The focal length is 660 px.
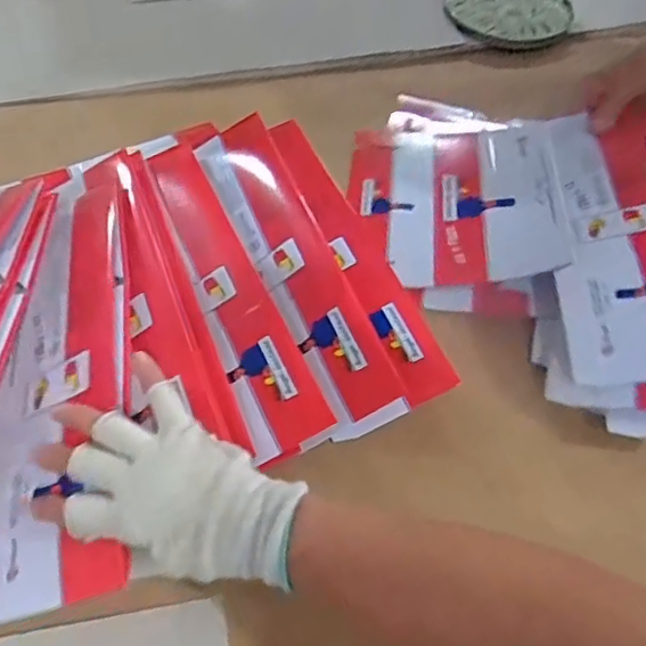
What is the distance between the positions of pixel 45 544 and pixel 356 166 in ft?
1.566

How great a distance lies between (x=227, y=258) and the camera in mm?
555

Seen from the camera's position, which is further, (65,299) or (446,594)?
(65,299)

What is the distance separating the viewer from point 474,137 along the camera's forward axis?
2.386 feet

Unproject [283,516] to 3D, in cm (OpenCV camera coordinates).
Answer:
(-2.3, 11.3, 38.7)

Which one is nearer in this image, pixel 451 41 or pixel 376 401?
pixel 376 401

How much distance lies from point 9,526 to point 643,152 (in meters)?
0.632

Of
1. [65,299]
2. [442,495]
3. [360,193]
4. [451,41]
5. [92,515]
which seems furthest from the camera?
[451,41]

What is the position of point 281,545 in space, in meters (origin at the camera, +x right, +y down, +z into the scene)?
(-0.024, 0.129, 0.384)

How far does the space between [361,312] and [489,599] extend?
23.7cm

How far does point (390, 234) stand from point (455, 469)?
9.94 inches

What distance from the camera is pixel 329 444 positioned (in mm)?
489

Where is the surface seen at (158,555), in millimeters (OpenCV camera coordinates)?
(-96, 136, 386)

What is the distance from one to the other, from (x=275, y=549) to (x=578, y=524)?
22.4 cm

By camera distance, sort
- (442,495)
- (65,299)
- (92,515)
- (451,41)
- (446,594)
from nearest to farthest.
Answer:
(446,594), (92,515), (442,495), (65,299), (451,41)

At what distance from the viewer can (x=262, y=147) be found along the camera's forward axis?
2.087 ft

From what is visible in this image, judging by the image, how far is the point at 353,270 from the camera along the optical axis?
0.561 m

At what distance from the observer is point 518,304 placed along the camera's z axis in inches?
22.64

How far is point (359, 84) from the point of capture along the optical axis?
2.597 ft

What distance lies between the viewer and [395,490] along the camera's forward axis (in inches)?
18.81

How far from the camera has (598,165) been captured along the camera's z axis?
62.4cm

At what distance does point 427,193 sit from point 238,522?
0.407 m

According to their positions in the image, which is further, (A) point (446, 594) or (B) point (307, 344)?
(B) point (307, 344)
